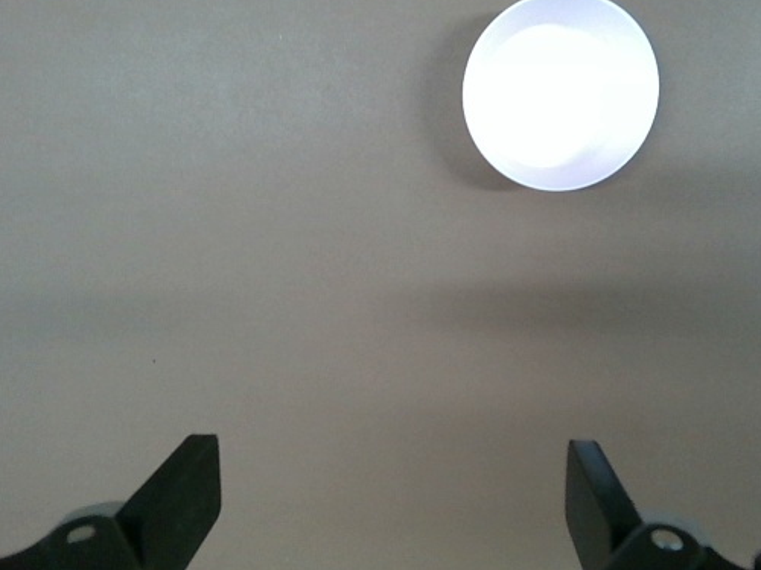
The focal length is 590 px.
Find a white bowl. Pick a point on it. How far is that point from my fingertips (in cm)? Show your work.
Where the fingertips would meet: at (393, 474), depth ≈ 16.4 cm
White bowl: at (563, 76), depth ≈ 39.6 cm
Forward = object depth - fingertip depth = 39.6 - 16.4 = 23.2 cm
Right of the fingertips ≈ 10.0 cm
Down from the fingertips ≈ -18.0 cm
Straight-line distance = √(forward² + right² + down²) = √(23.2² + 10.0² + (-18.0)²) = 31.0 cm
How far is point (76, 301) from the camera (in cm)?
43.4
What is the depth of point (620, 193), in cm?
41.4
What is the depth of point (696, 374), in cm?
43.7
